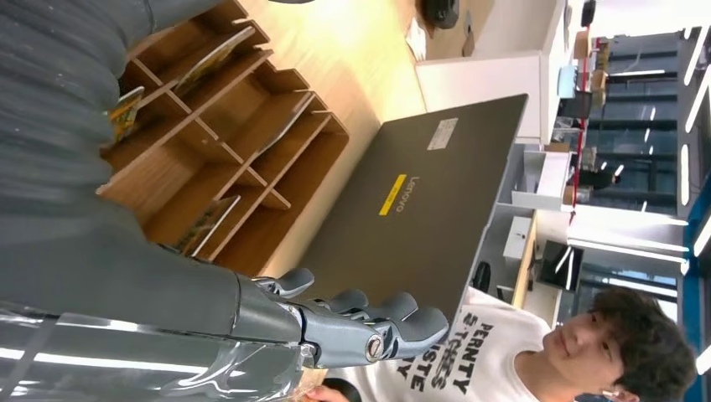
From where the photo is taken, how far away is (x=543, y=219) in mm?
2797

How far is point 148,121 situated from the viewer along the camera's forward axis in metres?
0.258

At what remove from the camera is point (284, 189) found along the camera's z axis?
325 mm

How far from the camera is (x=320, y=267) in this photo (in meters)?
0.469

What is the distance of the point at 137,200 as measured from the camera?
274mm
